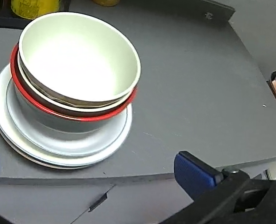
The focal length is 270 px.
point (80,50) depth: 0.353 meters.
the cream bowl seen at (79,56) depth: 0.351 meters.
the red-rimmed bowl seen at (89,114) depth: 0.295 meters.
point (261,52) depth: 1.088 meters.
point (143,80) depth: 0.517 meters.
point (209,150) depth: 0.483 meters.
